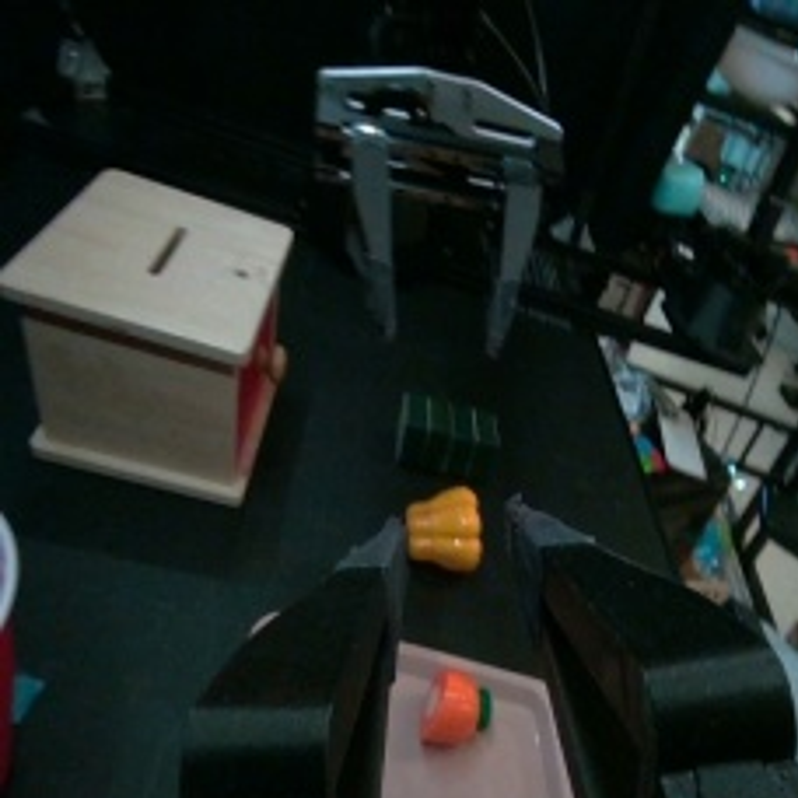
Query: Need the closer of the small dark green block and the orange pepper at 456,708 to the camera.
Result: Checking the small dark green block against the orange pepper at 456,708, the one with less depth is the orange pepper.
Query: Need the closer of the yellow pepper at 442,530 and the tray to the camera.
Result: Checking the yellow pepper at 442,530 against the tray, the one with less depth is the tray.
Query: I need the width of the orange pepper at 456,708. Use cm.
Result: The estimated width of the orange pepper at 456,708 is 4.0 cm.
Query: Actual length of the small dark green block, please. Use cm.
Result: Based on the photo, the length of the small dark green block is estimated at 8.9 cm.
